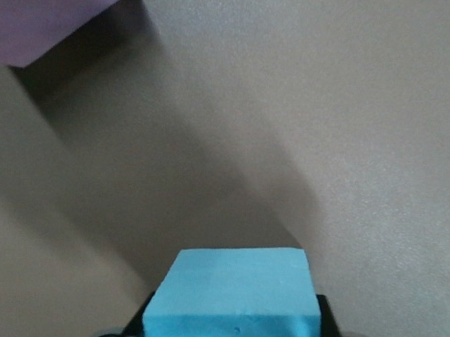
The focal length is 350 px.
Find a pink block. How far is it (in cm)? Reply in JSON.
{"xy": [24, 8], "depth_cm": 11.9}
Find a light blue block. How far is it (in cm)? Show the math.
Pixel: (232, 318)
Endpoints: (144, 325), (319, 325)
Span in the image = 319 − 144 = 175 px
Actual span ≈ 5.9 cm
Distance = focal length × actual span / span in the image = 350 × 5.9 / 175 = 11.8 cm
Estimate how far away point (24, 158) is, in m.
0.167
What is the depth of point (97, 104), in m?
0.161
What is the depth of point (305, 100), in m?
0.159
